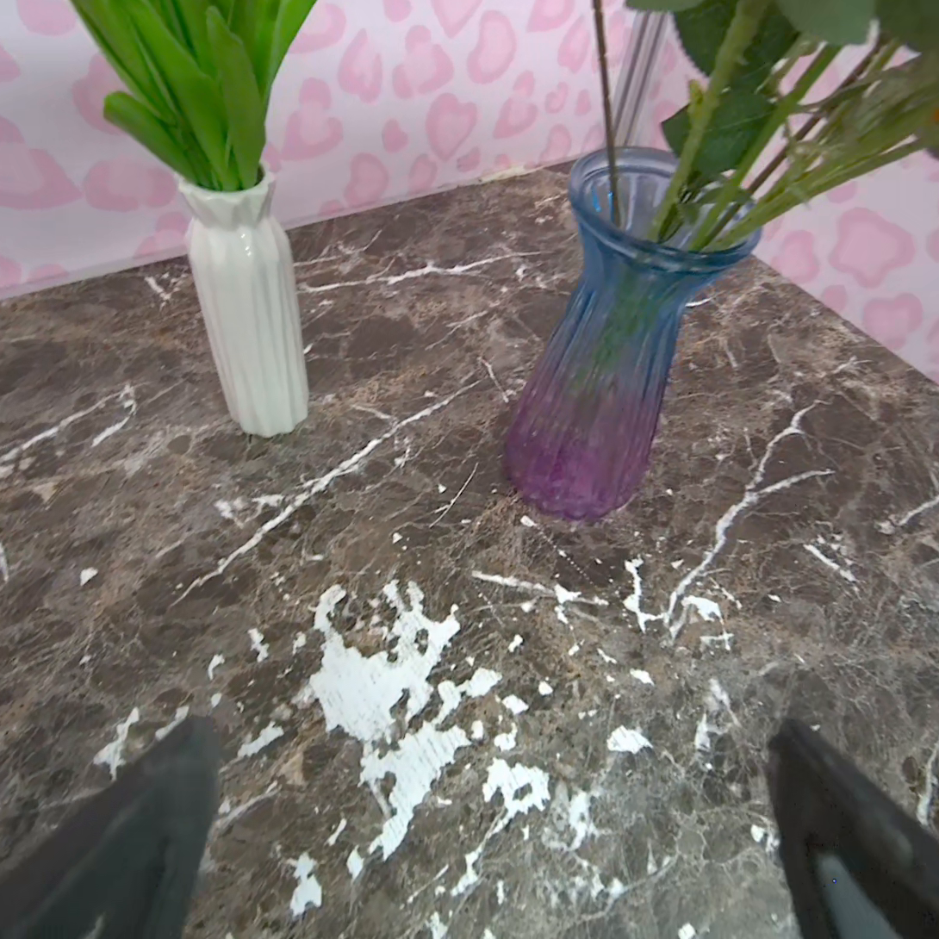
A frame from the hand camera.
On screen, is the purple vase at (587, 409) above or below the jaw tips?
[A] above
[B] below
A
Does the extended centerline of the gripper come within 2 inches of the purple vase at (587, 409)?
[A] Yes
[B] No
B
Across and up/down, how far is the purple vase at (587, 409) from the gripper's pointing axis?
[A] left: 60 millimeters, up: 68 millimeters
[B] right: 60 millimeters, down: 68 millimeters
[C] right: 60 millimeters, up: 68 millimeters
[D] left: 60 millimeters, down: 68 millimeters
B
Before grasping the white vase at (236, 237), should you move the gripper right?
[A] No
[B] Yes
A
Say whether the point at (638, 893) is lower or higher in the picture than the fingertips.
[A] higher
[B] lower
B
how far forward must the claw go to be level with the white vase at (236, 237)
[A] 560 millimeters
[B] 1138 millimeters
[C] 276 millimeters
C
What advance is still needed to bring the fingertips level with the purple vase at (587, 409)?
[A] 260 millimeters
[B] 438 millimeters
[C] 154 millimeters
A
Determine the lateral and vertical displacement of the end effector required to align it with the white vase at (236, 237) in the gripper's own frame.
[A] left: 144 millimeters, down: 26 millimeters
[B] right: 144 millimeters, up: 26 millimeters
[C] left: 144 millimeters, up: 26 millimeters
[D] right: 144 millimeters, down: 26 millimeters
C
